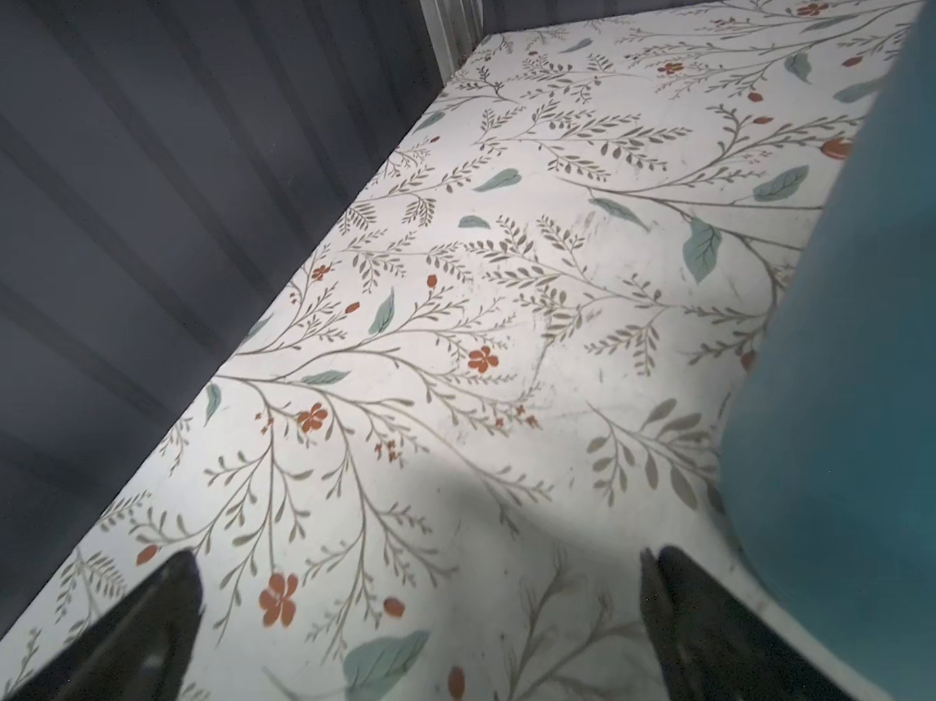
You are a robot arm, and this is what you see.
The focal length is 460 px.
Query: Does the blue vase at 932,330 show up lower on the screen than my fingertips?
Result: no
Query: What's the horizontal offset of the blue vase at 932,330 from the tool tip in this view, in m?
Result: right 0.070
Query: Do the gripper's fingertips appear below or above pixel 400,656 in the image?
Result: above
